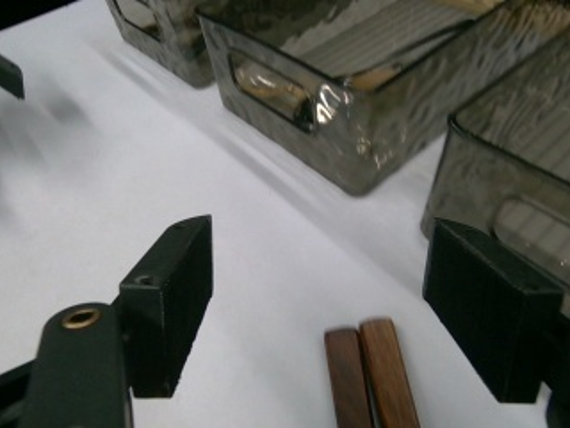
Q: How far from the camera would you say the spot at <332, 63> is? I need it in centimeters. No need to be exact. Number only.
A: 33
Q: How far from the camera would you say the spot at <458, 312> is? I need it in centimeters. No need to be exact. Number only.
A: 9
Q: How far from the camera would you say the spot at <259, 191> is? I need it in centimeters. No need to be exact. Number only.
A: 25
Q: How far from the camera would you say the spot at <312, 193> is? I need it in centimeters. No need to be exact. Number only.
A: 24
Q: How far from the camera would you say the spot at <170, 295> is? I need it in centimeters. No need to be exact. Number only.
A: 7
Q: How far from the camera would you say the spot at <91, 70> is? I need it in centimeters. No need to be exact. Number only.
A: 38
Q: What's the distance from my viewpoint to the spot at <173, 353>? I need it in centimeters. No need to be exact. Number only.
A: 7
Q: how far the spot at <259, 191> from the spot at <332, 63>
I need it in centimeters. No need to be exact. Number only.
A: 15
